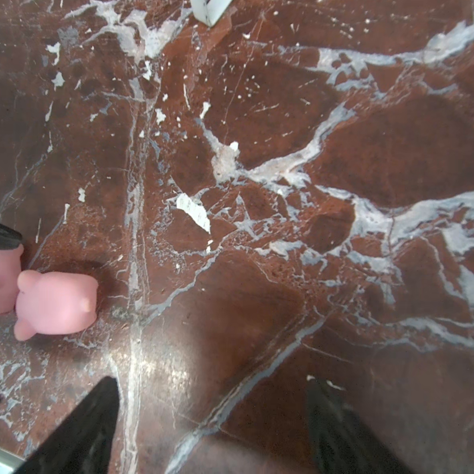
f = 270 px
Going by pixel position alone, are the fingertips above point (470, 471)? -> yes
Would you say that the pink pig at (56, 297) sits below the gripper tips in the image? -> no
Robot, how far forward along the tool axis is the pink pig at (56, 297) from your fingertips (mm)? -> ~47 mm
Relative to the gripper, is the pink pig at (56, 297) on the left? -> yes
